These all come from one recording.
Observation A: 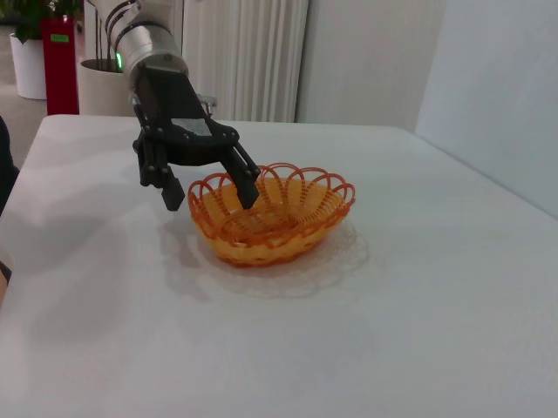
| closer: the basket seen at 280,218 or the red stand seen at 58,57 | The basket. |
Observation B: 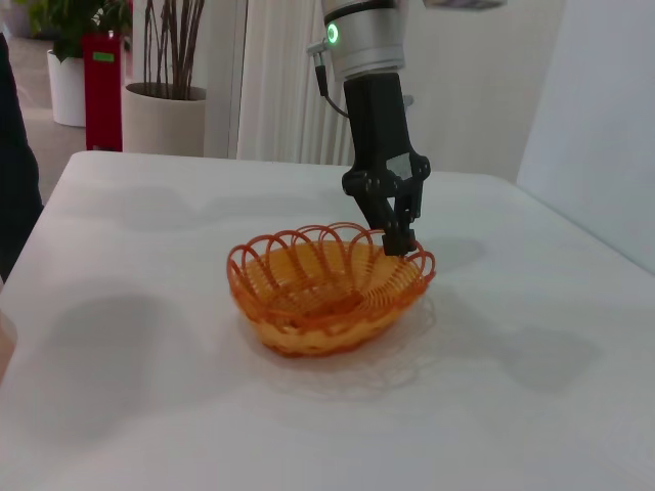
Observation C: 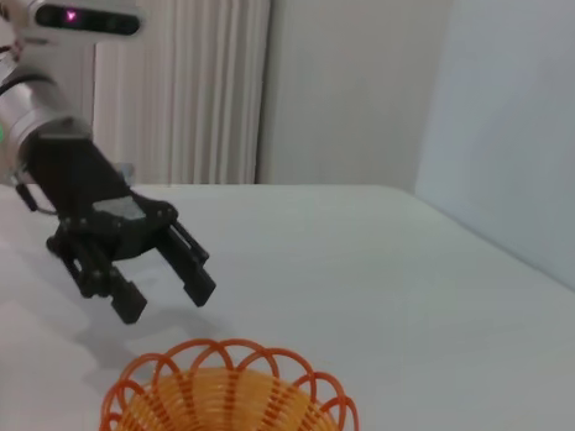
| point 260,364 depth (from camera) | 0.51 m. |
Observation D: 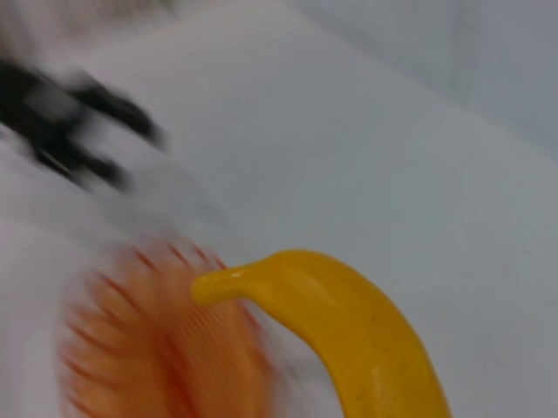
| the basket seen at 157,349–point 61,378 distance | 0.07 m. |
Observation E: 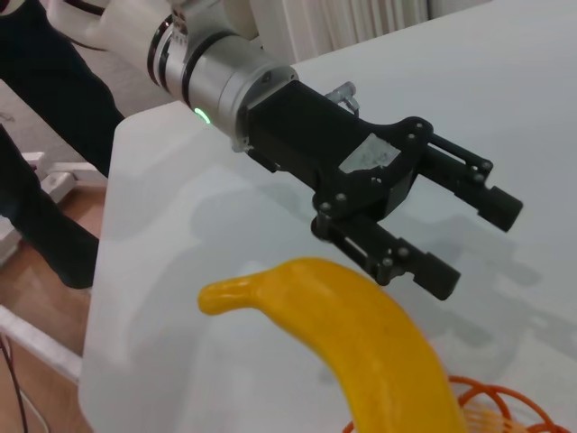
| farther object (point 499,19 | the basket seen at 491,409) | Point 499,19. |
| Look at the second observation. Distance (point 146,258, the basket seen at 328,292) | 0.16 m. |
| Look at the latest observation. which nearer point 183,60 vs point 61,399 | Point 183,60. |
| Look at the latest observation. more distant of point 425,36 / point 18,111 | Point 18,111. |
